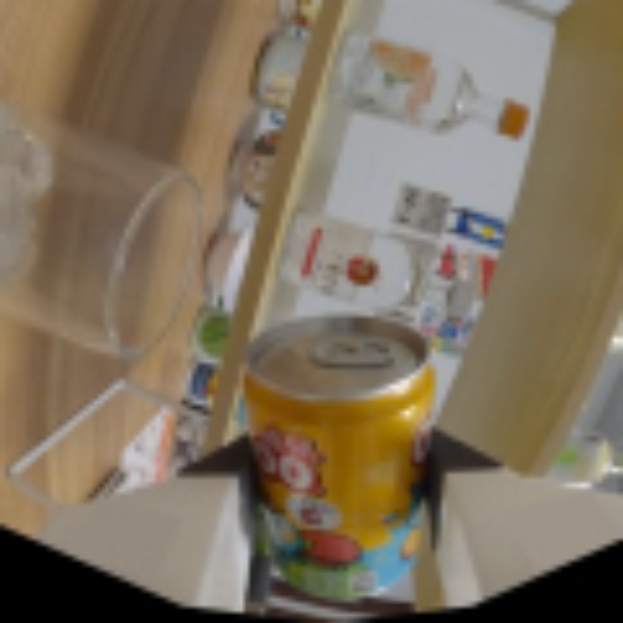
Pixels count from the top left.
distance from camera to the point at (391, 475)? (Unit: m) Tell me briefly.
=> It's about 0.108 m away.
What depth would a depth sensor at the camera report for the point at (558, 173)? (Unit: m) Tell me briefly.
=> About 0.275 m.
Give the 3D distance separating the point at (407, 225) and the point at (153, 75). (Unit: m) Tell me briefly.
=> It comes to 1.767 m.
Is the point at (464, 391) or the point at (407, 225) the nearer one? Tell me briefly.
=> It's the point at (464, 391).
